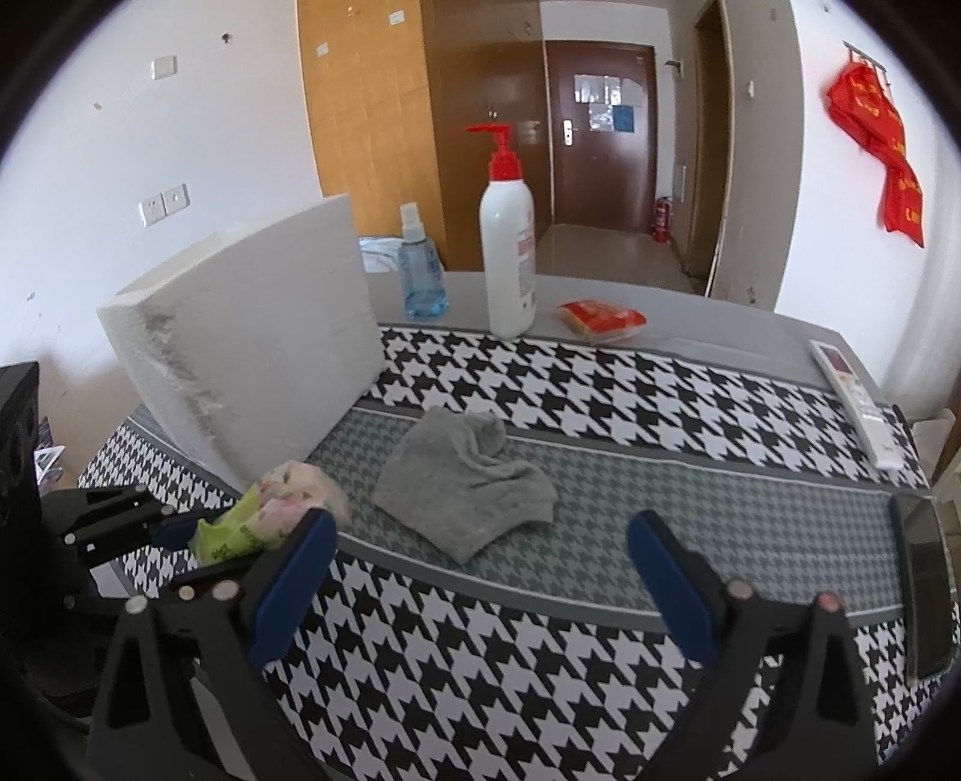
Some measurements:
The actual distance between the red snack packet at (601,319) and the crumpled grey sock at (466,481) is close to 20 centimeters.
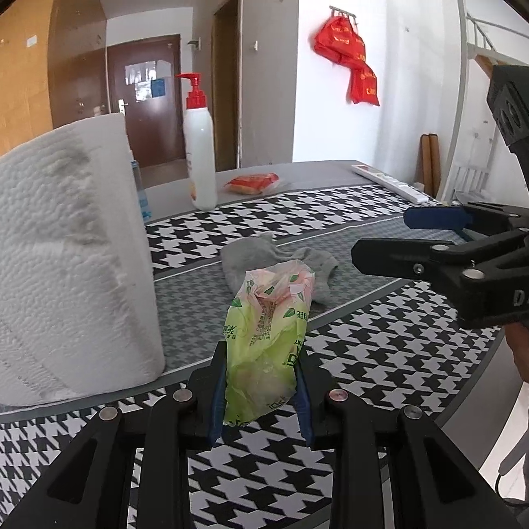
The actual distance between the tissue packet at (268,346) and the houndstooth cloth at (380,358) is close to 12 centimeters.
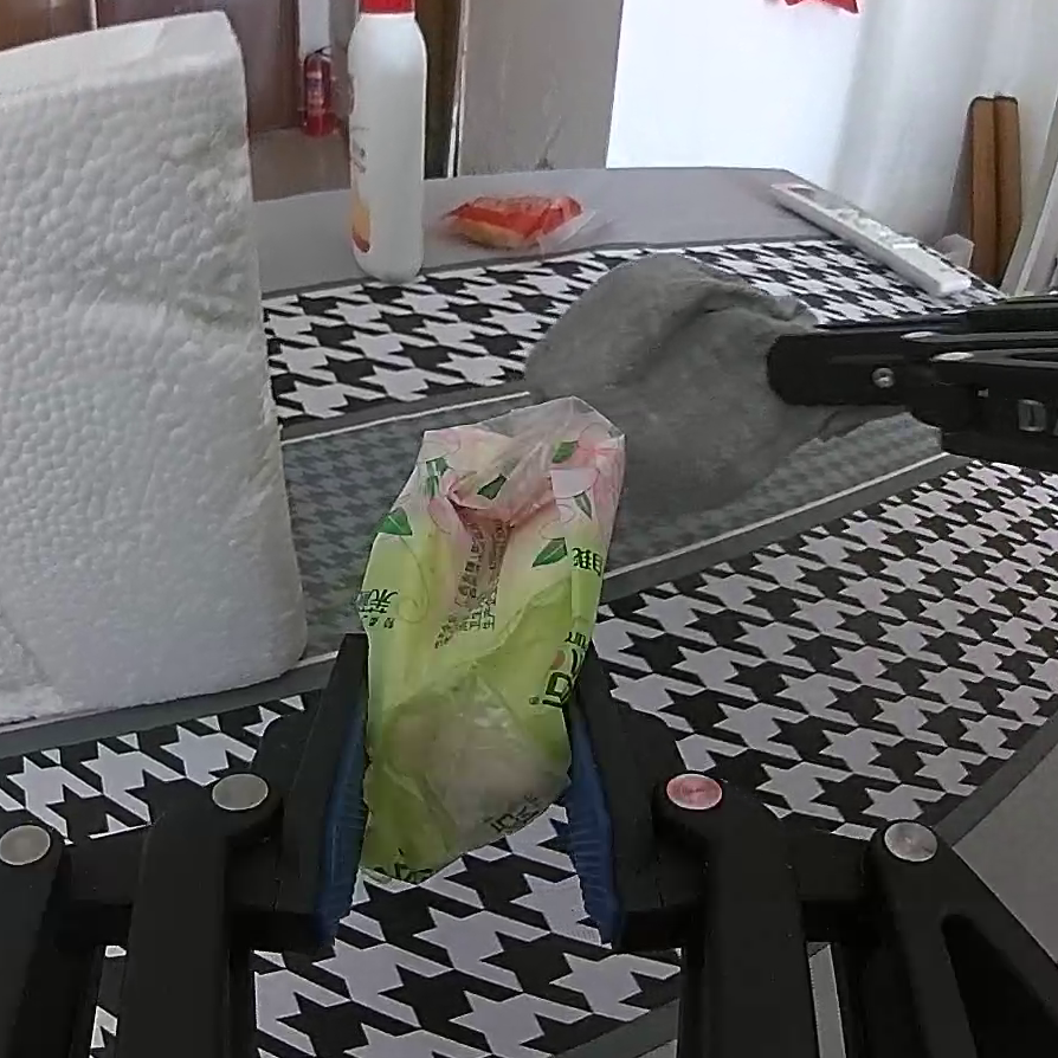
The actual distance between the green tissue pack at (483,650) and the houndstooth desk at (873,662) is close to 19 centimeters.
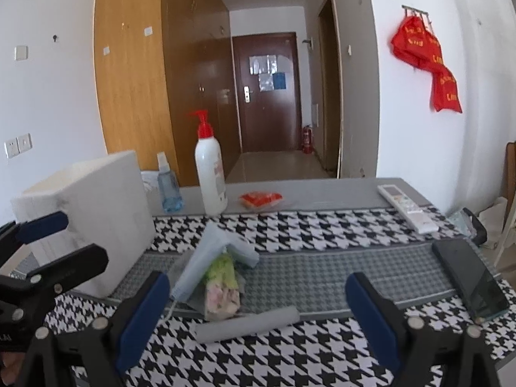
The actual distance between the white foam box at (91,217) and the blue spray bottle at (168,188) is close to 23 centimeters.
